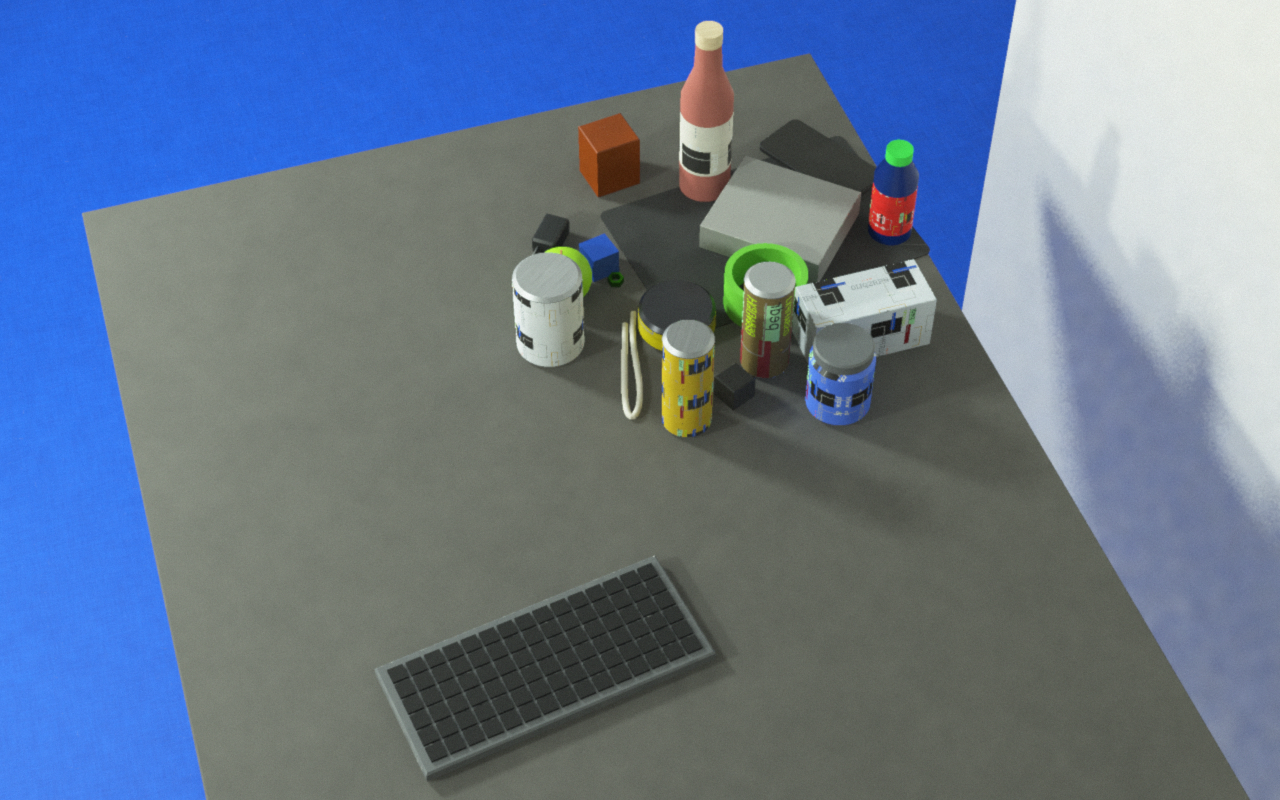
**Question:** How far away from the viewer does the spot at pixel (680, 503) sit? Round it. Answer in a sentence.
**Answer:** It's 7 ft away.

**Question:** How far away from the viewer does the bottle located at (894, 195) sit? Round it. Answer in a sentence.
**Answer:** It's 7 ft away.

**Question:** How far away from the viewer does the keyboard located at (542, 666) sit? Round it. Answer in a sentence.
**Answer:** It's 6 ft away.

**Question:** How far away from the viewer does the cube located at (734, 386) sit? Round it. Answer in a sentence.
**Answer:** It's 7 ft away.

